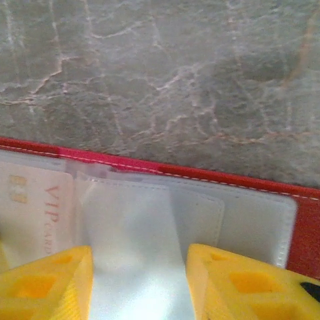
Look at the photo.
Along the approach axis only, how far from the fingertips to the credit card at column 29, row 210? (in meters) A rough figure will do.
0.02 m
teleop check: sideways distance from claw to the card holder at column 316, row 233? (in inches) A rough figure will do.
2 in right
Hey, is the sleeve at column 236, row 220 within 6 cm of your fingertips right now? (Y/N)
Y
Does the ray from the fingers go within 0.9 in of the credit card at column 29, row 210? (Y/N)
N
